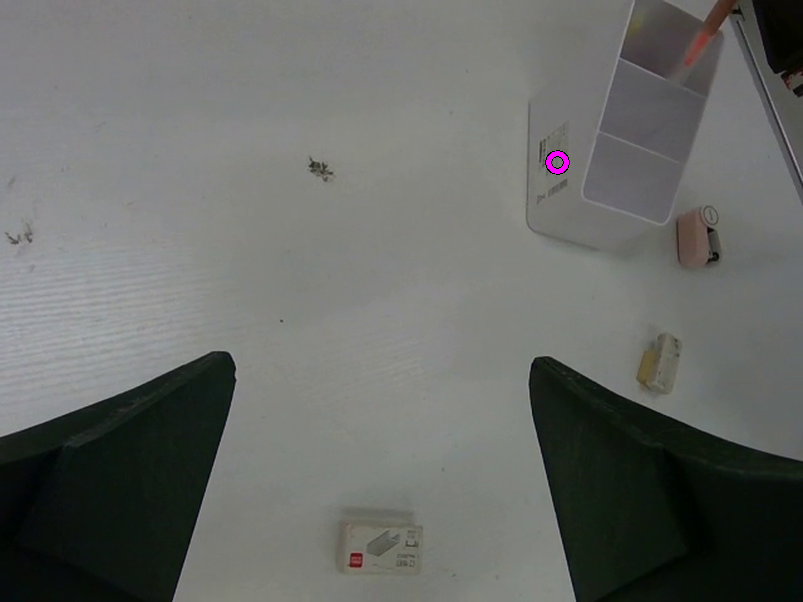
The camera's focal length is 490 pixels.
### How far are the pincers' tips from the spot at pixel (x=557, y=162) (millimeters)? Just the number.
327

